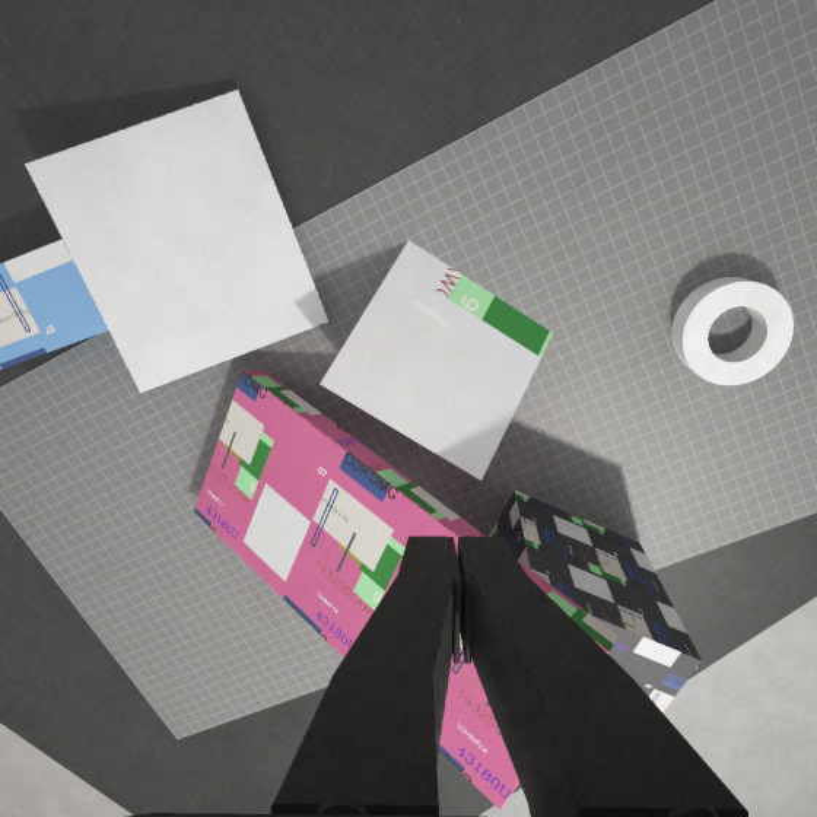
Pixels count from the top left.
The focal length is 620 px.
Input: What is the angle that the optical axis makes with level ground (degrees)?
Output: 70 degrees
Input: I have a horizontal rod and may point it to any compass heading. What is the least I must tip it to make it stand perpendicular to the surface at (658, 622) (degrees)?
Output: 0 degrees
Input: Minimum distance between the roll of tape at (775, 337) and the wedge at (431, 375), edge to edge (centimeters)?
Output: 6.9 centimeters
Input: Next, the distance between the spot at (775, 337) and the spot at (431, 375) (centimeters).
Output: 19.3 centimeters
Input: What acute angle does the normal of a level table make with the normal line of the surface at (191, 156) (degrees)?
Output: 14 degrees
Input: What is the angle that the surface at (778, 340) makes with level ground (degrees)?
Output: 0 degrees
